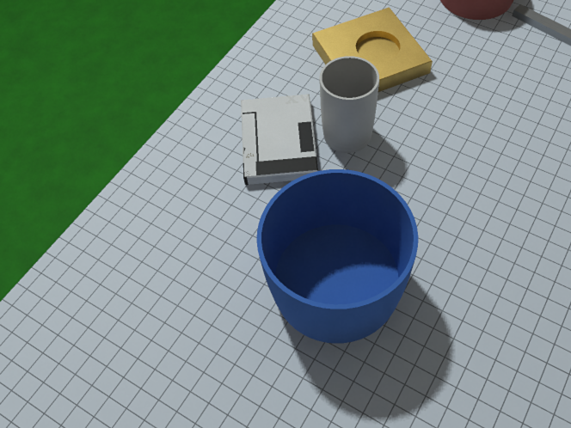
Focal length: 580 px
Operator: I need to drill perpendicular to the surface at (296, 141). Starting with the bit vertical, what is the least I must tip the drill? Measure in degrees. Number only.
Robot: 0
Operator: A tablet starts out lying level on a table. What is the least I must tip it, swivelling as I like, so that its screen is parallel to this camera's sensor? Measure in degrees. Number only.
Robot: 32
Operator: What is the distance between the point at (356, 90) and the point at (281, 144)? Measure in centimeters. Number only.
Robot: 5.8
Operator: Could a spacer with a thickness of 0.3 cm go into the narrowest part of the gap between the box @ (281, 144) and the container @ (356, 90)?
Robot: yes
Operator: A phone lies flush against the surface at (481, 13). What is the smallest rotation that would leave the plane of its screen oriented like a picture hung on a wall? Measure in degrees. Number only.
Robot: 6
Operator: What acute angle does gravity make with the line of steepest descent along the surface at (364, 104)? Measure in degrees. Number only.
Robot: 0
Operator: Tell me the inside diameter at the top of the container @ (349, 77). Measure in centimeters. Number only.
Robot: 3.2
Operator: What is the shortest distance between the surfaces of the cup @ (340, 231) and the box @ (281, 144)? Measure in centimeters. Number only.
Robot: 3.6
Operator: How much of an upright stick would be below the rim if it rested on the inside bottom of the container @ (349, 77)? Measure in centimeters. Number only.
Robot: 4.5
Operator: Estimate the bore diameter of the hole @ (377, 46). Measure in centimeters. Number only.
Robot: 3.1
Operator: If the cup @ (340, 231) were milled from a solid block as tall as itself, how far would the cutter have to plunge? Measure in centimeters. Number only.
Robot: 4.8
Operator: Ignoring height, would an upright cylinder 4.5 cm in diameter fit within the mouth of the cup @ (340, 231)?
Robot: yes
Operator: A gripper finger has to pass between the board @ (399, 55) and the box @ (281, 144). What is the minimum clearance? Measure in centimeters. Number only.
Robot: 2.5
